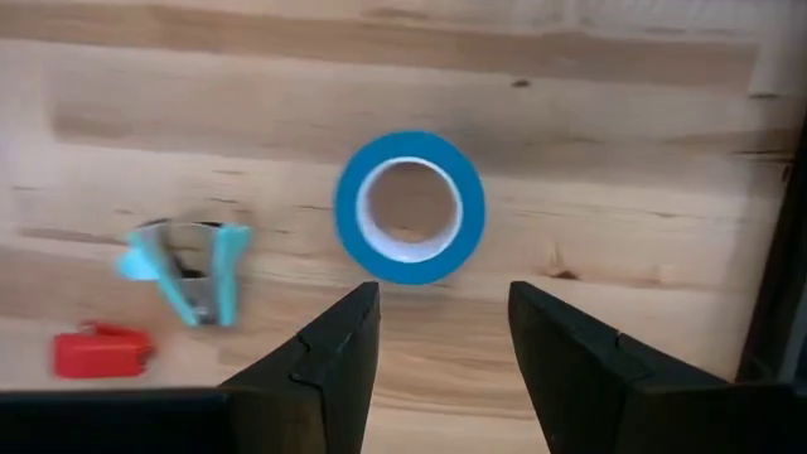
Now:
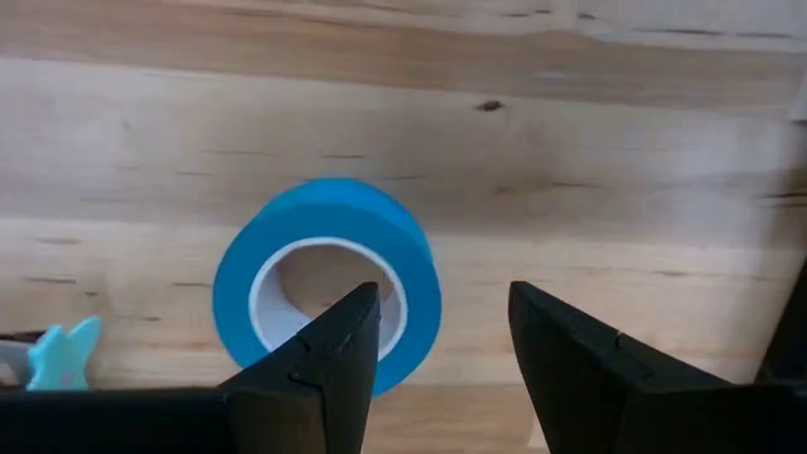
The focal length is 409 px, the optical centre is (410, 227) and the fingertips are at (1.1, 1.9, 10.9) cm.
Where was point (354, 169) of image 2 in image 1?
[429, 125]
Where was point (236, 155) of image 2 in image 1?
[352, 115]
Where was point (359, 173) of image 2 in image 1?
[432, 128]
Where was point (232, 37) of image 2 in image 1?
[351, 39]
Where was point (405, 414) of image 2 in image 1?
[455, 323]
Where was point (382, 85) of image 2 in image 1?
[448, 70]
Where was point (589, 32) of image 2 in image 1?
[589, 32]
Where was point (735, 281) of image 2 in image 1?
[721, 223]
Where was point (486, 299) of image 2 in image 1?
[518, 227]
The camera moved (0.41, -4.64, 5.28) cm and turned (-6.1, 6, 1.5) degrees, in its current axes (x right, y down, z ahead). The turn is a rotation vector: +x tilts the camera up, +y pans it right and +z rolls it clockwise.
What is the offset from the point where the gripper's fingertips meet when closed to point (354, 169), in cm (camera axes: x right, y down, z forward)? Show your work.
Same point in image 1: (429, 125)
Lens distortion: small
Corrected for the turn = (429, 125) rotated by (6.1, -6, -1.5) degrees = (383, 77)
Disparity in y = 77 - 169 = -92 px
Pixels from centre = 77 - 227 = -150 px
Depth = (focal length * move down - pixels from centre * move ahead) / disparity = (409 * (-4.64) - (-150) * 5.28) / (-92) = (-1897.76 - (-792)) / (-92) = -1105.76 / (-92) = 12.0 cm
Right of the camera = (x - centre x) * depth / focal length = (354 - 410) * 12.0 / 409 = -1.6 cm
Down from the camera = (y - centre y) * depth / focal length = (169 - 227) * 12.0 / 409 = -1.7 cm
Offset = (right, down, depth) - fingertips = (-1.6, -1.7, 12.0) - (1.1, 1.9, 10.9) = (-2.7, -3.6, 1.1) cm
Between the fingers? no
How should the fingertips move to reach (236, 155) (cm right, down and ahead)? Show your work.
Same point in image 1: (352, 115)
Lens distortion: small
Corrected for the turn = (352, 115) rotated by (6.1, -6, -1.5) degrees = (301, 66)
Disparity in y = 66 - 155 = -89 px
Pixels from centre = 66 - 227 = -161 px
Depth = (focal length * move down - pixels from centre * move ahead) / disparity = (409 * (-4.64) - (-161) * 5.28) / (-89) = (-1897.76 - (-850.08)) / (-89) = -1047.68 / (-89) = 11.8 cm
Right of the camera = (x - centre x) * depth / focal length = (236 - 410) * 11.8 / 409 = -5.0 cm
Down from the camera = (y - centre y) * depth / focal length = (155 - 227) * 11.8 / 409 = -2.1 cm
Offset = (right, down, depth) - fingertips = (-5.0, -2.1, 11.8) - (1.1, 1.9, 10.9) = (-6.1, -4.0, 0.9) cm
Between the fingers? no
